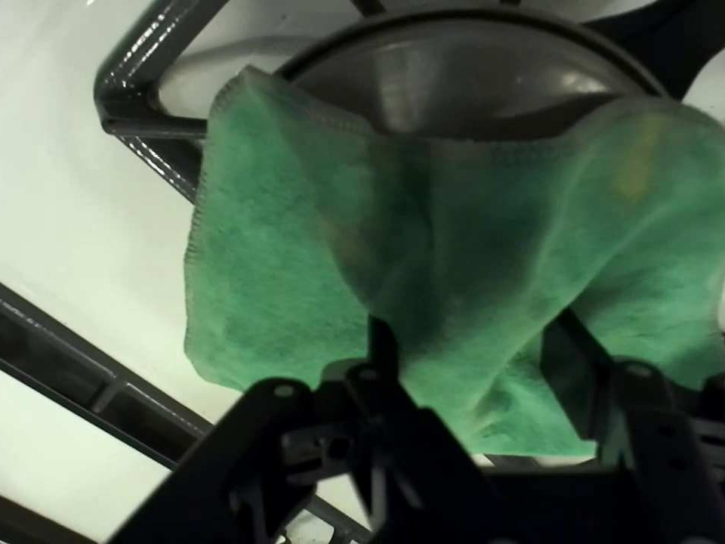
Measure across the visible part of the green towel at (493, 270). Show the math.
Physical size ≈ 15.1 cm
Opposite edges: (188, 248), (721, 287)
Size in pixels = √((721 - 188)² + (287 - 248)²) = 534 px
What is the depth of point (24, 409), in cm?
36.1
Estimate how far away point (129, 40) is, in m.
0.23
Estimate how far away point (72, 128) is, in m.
0.27
